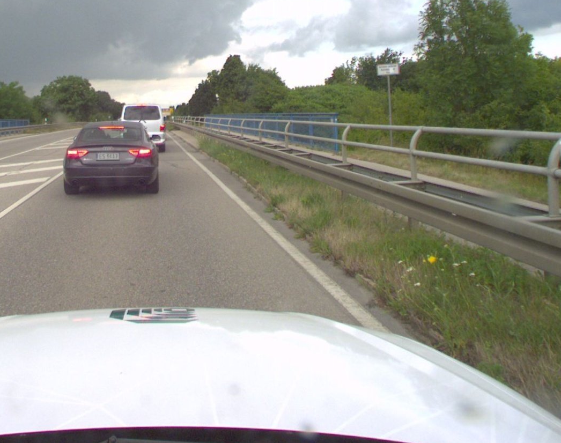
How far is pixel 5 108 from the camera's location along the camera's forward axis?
41.2m

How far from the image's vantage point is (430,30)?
47.9 feet

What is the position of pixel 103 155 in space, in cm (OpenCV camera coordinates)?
(-310, -108, 876)

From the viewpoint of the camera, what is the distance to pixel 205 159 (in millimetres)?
17044

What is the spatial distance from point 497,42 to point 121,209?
11574 mm

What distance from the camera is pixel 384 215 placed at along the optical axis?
21.4ft

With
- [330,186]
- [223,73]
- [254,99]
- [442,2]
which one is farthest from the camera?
[223,73]

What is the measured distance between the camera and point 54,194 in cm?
941

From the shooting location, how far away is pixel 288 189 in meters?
8.64

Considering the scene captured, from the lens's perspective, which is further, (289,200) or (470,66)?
(470,66)

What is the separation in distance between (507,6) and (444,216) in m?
11.6

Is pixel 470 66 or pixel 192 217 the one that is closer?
pixel 192 217

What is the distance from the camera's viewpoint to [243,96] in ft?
173

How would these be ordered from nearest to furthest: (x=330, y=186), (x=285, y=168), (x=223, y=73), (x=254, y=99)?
(x=330, y=186)
(x=285, y=168)
(x=254, y=99)
(x=223, y=73)

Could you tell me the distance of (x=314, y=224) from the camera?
21.8 ft

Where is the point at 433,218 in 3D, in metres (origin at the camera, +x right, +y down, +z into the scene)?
(1.27, -0.07, 5.19)

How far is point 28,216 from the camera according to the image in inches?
289

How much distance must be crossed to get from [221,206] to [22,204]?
3419 mm

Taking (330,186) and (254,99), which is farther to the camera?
(254,99)

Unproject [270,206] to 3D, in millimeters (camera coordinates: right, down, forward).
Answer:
(-207, -239, 8448)

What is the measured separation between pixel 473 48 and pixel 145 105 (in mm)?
11310

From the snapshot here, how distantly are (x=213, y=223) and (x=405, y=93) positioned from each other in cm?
1957

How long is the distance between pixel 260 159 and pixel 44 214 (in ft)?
19.5
